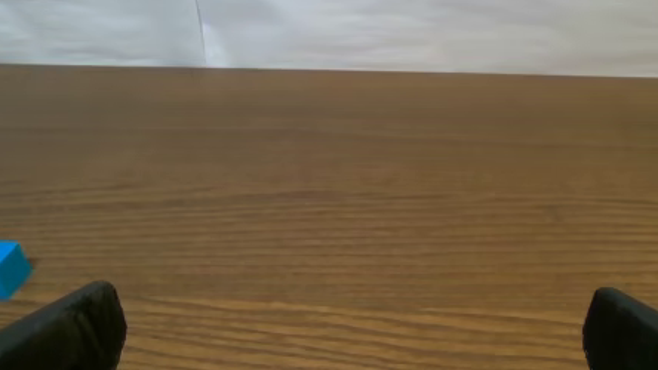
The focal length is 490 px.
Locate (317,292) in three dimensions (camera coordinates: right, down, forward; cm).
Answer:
(-0.7, 7.1, 32.8)

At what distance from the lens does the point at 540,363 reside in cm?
27.8

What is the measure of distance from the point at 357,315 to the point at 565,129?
0.325m

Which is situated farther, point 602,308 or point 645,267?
point 645,267

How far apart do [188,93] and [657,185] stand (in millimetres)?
499

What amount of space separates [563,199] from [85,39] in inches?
23.86

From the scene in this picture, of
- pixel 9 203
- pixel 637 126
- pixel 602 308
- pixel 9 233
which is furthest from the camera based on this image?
pixel 637 126

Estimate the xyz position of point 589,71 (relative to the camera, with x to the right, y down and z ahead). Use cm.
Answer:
(33.0, -14.4, 59.3)

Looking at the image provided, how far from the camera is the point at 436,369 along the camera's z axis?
0.279m

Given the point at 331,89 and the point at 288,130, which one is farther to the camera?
the point at 331,89

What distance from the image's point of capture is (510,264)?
34.3cm

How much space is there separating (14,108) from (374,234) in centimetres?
45.2

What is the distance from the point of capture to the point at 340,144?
48.1 cm

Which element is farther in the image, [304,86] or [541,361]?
[304,86]

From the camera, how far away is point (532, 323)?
30.1 centimetres

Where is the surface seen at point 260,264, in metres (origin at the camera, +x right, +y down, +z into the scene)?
(-0.049, 0.056, 0.352)

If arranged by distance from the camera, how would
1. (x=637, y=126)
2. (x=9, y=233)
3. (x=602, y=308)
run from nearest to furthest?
(x=602, y=308) < (x=9, y=233) < (x=637, y=126)

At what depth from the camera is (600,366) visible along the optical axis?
9.1cm

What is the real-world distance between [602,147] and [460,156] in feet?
0.473

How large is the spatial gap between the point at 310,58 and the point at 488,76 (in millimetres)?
229

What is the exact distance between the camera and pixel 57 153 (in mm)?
481

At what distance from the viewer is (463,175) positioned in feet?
1.421

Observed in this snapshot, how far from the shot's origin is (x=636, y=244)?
35.3 cm
